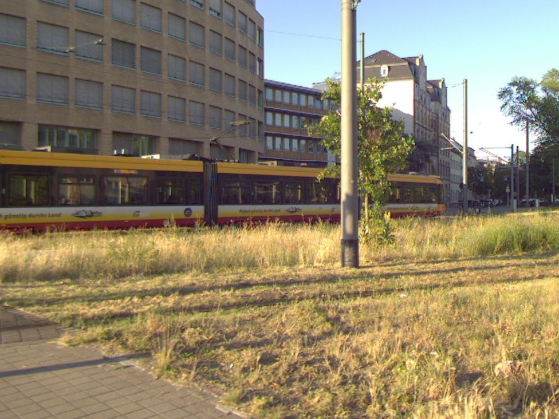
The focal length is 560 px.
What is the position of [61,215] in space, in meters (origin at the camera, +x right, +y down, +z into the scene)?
(-8.49, 0.20, 23.59)

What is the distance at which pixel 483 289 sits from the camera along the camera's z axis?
7186 mm

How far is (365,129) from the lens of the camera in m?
15.6

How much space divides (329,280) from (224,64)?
168 ft

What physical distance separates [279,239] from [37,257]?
17.5 feet

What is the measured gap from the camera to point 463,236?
13.8m

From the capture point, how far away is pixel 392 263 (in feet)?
36.7

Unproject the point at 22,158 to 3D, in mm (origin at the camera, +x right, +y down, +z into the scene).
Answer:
(-9583, -1872, 22671)

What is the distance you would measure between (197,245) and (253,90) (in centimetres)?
5407

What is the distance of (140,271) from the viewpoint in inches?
409

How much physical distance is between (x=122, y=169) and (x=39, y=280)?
16435 millimetres

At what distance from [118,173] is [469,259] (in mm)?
20039

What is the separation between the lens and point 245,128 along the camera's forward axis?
204 ft

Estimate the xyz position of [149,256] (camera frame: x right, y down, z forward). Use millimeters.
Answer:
(-2419, 851, 11154)

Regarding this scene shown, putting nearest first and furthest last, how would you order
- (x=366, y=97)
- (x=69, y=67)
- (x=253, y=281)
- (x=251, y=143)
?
(x=253, y=281)
(x=366, y=97)
(x=69, y=67)
(x=251, y=143)

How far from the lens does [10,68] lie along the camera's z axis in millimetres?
41212

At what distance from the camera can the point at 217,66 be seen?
5670cm

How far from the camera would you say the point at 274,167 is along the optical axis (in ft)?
102

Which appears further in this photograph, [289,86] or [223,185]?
[289,86]

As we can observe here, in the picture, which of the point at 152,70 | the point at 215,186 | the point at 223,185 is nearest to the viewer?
the point at 215,186

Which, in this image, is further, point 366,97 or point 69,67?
point 69,67

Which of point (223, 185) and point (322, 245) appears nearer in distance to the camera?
point (322, 245)

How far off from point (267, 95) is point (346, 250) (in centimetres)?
6459
